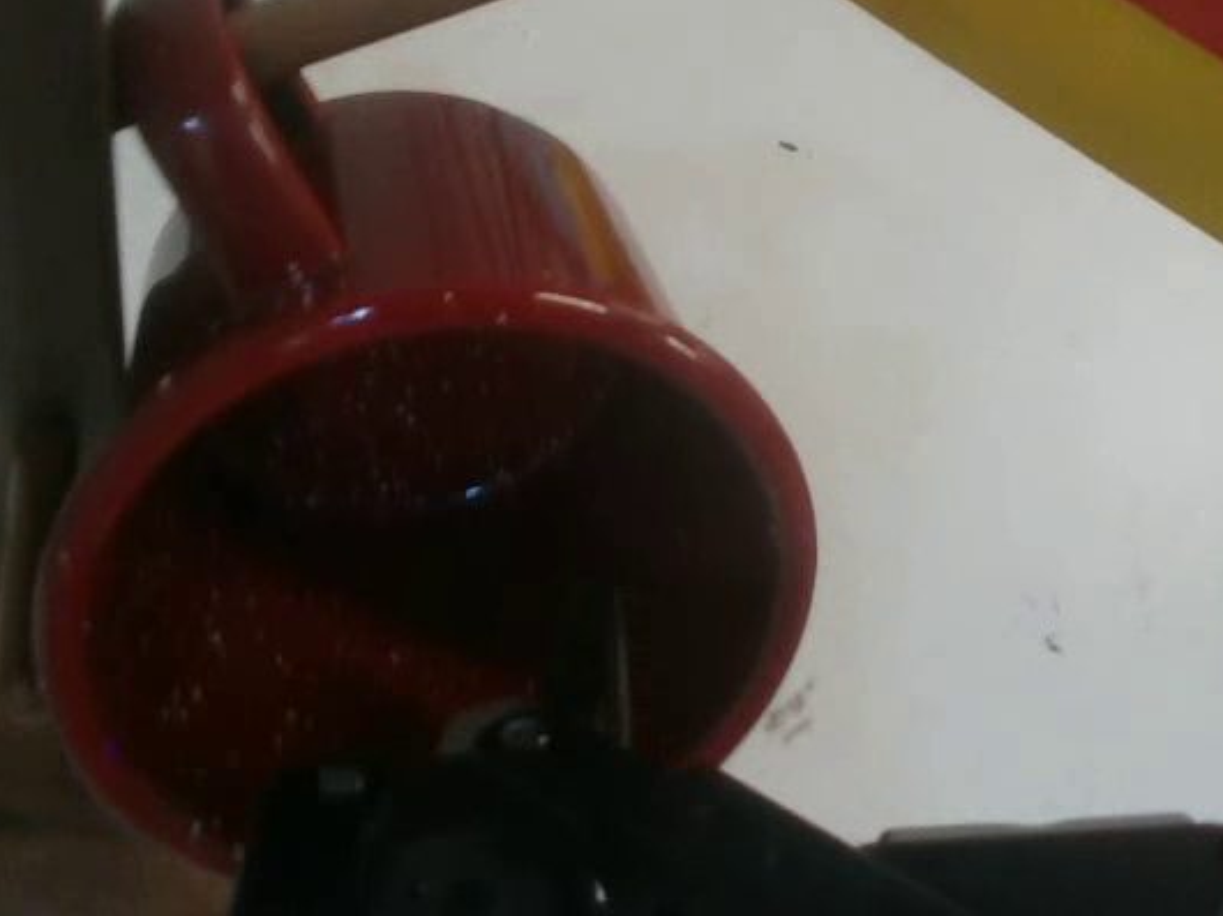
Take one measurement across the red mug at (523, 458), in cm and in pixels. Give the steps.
Physical size ~ 8.8 cm
Opposite edges: (137, 407), (809, 497)
Size in pixels = sqrt((809 - 137)**2 + (497 - 407)**2) = 678 px
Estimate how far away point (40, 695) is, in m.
0.175
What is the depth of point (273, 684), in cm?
22.1
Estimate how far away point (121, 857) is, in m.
0.368
